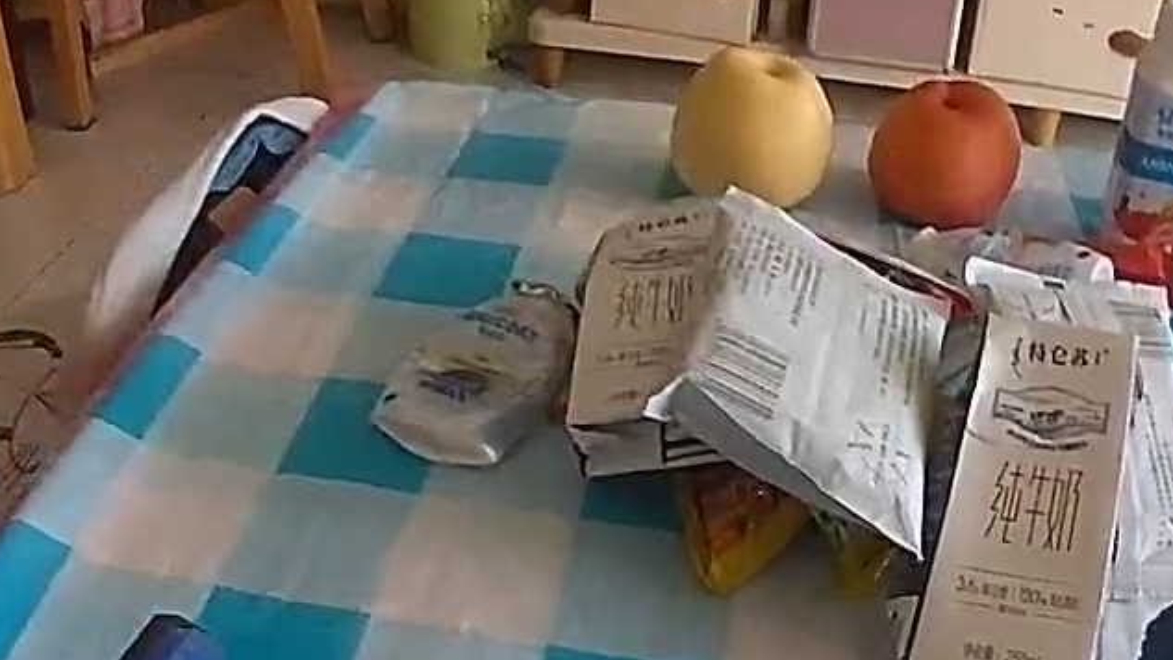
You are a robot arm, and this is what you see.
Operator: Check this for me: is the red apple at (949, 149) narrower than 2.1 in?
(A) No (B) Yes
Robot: (A)
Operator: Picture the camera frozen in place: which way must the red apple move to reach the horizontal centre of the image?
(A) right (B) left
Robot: (B)
